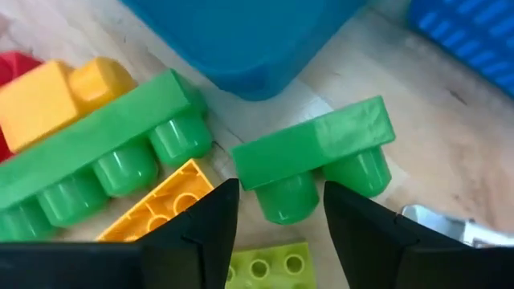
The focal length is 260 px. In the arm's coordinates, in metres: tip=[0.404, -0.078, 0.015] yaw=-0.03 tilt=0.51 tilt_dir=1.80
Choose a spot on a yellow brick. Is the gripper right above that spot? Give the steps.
Yellow brick: pixel (56, 92)
Spot straight below the gripper: (282, 190)
Gap right in the image ≈ -0.105 m
Gap up in the image ≈ 0.044 m
Image right, in the arm's axes = (cos(yaw), sin(yaw)) = (cos(-0.03), sin(-0.03)) = (1.000, -0.030)
Image up, in the arm's axes = (-sin(yaw), cos(yaw)) = (0.030, 1.000)
Move = gap right × image right + gap up × image up = -0.105 × (1.000, -0.030) + 0.044 × (0.030, 1.000) = (-0.104, 0.047) m
Goal = tip + move = (0.404, -0.078) + (-0.104, 0.047) = (0.300, -0.031) m
Distance to move = √((-0.104)² + 0.047²) = 0.114 m
Lined up (within 0.02 m)? 0.114 ≥ 0.02, so no
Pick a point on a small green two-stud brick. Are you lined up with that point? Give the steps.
Small green two-stud brick: pixel (317, 156)
Spot straight below the gripper: (282, 190)
Gap right in the image ≈ 0.014 m
Gap up in the image ≈ 0.012 m
Image right, in the arm's axes = (cos(yaw), sin(yaw)) = (cos(-0.03), sin(-0.03)) = (1.000, -0.030)
Image up, in the arm's axes = (-sin(yaw), cos(yaw)) = (0.030, 1.000)
Move = gap right × image right + gap up × image up = 0.014 × (1.000, -0.030) + 0.012 × (0.030, 1.000) = (0.014, 0.012) m
Goal = tip + move = (0.404, -0.078) + (0.014, 0.012) = (0.418, -0.066) m
Distance to move = √(0.014² + 0.012²) = 0.018 m
Lined up (within 0.02 m)? 0.018 < 0.02, so yes
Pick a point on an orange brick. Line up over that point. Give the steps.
Orange brick: pixel (165, 201)
Spot straight below the gripper: (282, 190)
Gap right in the image ≈ -0.055 m
Gap up in the image ≈ -0.007 m
Image right, in the arm's axes = (cos(yaw), sin(yaw)) = (cos(-0.03), sin(-0.03)) = (1.000, -0.030)
Image up, in the arm's axes = (-sin(yaw), cos(yaw)) = (0.030, 1.000)
Move = gap right × image right + gap up × image up = -0.055 × (1.000, -0.030) + (-0.007) × (0.030, 1.000) = (-0.055, -0.005) m
Goal = tip + move = (0.404, -0.078) + (-0.055, -0.005) = (0.349, -0.083) m
Distance to move = √((-0.055)² + (-0.005)²) = 0.055 m
Lined up before moving (within 0.02 m)? 0.055 ≥ 0.02, so no
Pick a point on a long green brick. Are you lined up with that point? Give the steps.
Long green brick: pixel (97, 152)
Spot straight below the gripper: (282, 190)
Gap right in the image ≈ -0.082 m
Gap up in the image ≈ 0.016 m
Image right, in the arm's axes = (cos(yaw), sin(yaw)) = (cos(-0.03), sin(-0.03)) = (1.000, -0.030)
Image up, in the arm's axes = (-sin(yaw), cos(yaw)) = (0.030, 1.000)
Move = gap right × image right + gap up × image up = -0.082 × (1.000, -0.030) + 0.016 × (0.030, 1.000) = (-0.082, 0.018) m
Goal = tip + move = (0.404, -0.078) + (-0.082, 0.018) = (0.322, -0.060) m
Distance to move = √((-0.082)² + 0.018²) = 0.084 m
Lined up (within 0.02 m)? 0.084 ≥ 0.02, so no
